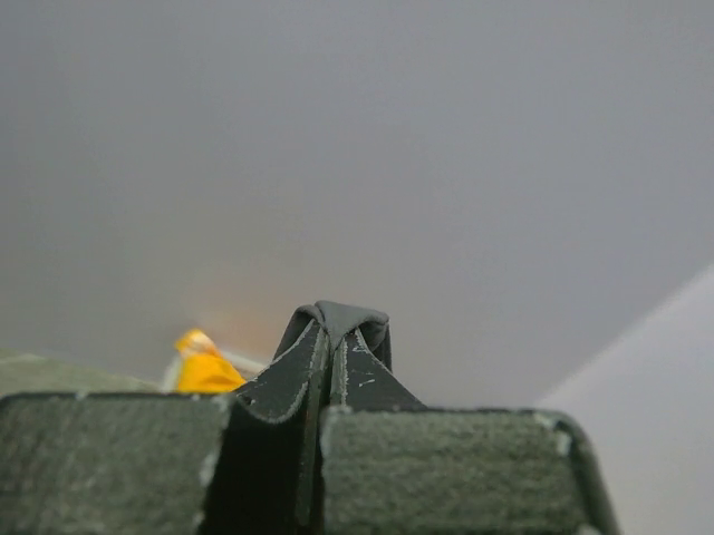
- How far apart are the spot at pixel (490,221) and the spot at pixel (528,54) in real space, point to point?
- about 0.231 m
- Say the depth of the spot at pixel (171,200).
- about 0.576 m
- Give me the range from the camera to the spot at pixel (37,40).
- about 0.448 m
- At what distance from the camera does the spot at pixel (522,213) appear?
- about 0.650 m
- If I drew a straight line from the spot at pixel (696,377) to the spot at pixel (409,291), how long would it be?
- about 0.508 m
- Guess how far the spot at pixel (409,291) is from the lens.
- about 0.723 m
